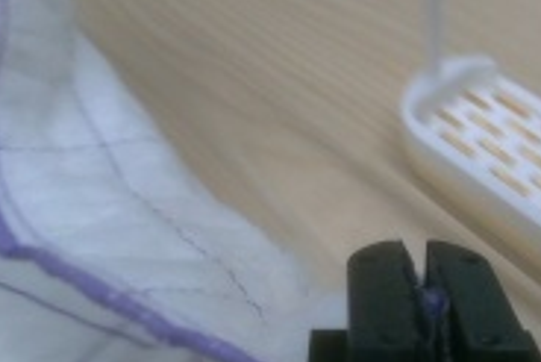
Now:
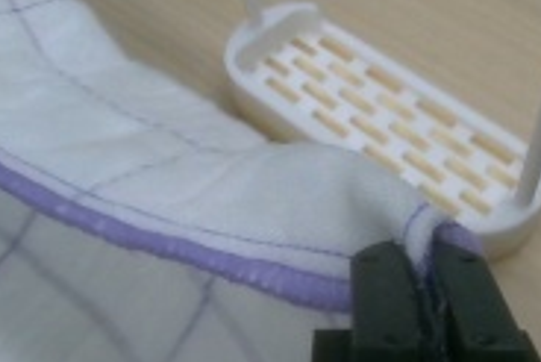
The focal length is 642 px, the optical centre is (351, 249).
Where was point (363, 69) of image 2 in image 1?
[540, 126]
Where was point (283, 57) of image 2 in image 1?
[456, 110]
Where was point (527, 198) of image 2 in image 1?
out of view
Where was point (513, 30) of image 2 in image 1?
out of view
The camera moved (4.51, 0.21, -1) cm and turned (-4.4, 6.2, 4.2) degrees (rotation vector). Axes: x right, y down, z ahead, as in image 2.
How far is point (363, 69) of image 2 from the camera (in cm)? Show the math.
Same point in image 1: (540, 126)
Lens distortion: small
Corrected for the turn = (540, 126) rotated by (4.4, -6.2, -4.2) degrees = (458, 67)
Shift in x = 458 - 363 = 95 px
Pixels from centre = 458 - 351 = 107 px
Depth = (focal length * move right - pixels from centre * move ahead) / shift = (642 * 4.51 - 107 * (-1)) / 95 = (2895.42 - (-107)) / 95 = 3002.42 / 95 = 31.6 cm
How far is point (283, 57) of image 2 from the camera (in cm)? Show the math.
Same point in image 1: (456, 110)
Lens distortion: small
Corrected for the turn = (456, 110) rotated by (4.4, -6.2, -4.2) degrees = (375, 54)
Shift in x = 375 - 283 = 92 px
Pixels from centre = 375 - 351 = 24 px
Depth = (focal length * move right - pixels from centre * move ahead) / shift = (642 * 4.51 - 24 * (-1)) / 92 = (2895.42 - (-24)) / 92 = 2919.42 / 92 = 31.7 cm
